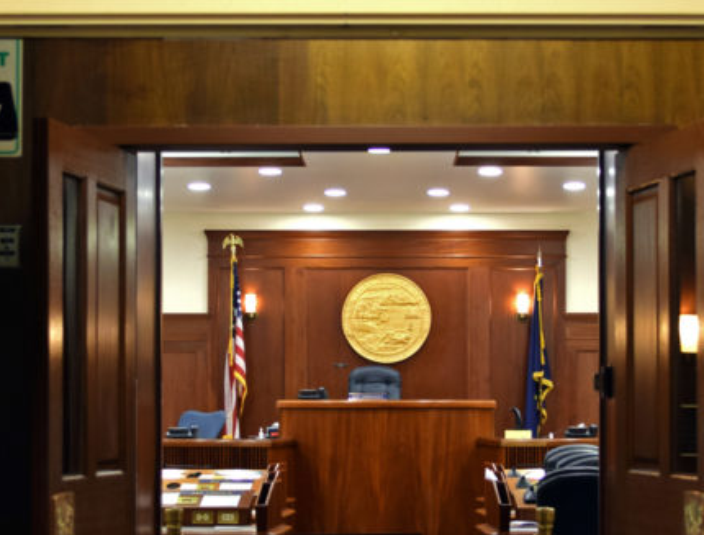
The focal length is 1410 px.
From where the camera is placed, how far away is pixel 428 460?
10.3 meters

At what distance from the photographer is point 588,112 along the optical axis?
149 inches

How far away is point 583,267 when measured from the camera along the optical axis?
1475 cm

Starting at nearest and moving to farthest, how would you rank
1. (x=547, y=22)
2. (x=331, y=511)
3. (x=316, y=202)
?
1. (x=547, y=22)
2. (x=331, y=511)
3. (x=316, y=202)

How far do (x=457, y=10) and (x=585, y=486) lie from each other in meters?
3.34

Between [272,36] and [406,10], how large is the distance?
36cm

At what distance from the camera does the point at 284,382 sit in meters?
14.6

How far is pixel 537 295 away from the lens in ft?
47.3

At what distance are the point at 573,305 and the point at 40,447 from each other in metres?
11.7

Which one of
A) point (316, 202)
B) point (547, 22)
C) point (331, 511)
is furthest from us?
point (316, 202)

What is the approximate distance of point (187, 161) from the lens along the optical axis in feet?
35.9

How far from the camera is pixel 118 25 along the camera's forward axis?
361 centimetres

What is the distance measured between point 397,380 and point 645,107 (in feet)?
33.5

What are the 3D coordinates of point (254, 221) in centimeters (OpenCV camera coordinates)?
(-101, -48, 1469)

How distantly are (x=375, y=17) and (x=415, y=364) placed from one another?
11.2m

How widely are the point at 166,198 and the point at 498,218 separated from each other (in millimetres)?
3534

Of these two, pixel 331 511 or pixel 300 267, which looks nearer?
pixel 331 511

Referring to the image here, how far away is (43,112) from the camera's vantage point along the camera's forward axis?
380cm

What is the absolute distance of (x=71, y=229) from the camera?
3718 mm

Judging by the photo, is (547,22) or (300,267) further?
(300,267)

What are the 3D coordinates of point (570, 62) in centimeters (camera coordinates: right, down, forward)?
(59, -55, 378)

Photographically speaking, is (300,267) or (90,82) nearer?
(90,82)

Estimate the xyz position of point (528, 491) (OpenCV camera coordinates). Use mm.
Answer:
(958, 1221, 7606)
